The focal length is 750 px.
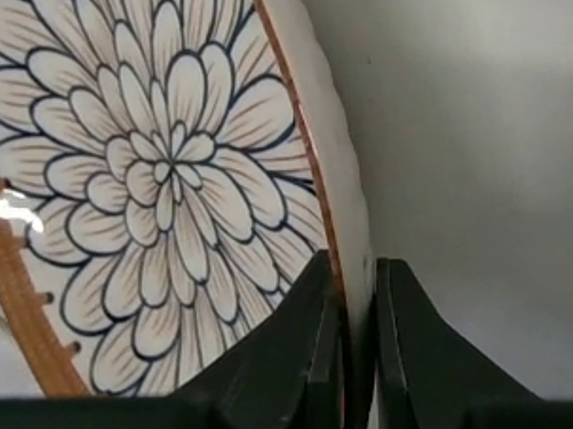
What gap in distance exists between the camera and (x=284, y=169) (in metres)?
0.174

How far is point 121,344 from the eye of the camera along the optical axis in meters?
0.248

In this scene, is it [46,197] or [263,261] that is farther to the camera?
[46,197]

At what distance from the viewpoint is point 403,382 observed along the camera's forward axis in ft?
0.274

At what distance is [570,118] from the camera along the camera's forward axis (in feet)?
0.425

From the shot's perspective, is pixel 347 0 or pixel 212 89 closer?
pixel 347 0

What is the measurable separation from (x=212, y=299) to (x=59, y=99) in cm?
8.3

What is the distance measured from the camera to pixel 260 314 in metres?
0.198

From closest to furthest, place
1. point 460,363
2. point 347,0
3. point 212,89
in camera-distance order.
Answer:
point 460,363, point 347,0, point 212,89

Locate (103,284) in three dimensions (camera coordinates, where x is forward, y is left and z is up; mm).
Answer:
(250, 59, -22)

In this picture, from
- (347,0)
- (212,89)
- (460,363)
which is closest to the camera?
(460,363)

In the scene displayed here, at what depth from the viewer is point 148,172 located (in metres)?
0.222

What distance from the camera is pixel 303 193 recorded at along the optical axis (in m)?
0.171

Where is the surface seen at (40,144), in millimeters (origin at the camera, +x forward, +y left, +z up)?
(253, 80, 23)

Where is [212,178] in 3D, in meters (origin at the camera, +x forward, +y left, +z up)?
(0.198, 0.019, 0.010)

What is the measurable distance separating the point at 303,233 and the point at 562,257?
60 mm

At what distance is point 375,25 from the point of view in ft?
0.511

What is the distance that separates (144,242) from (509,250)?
12.2cm

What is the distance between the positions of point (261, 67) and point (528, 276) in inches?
2.93

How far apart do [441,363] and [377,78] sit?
3.39 inches

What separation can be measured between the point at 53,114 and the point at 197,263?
0.239ft

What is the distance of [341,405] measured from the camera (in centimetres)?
11.1
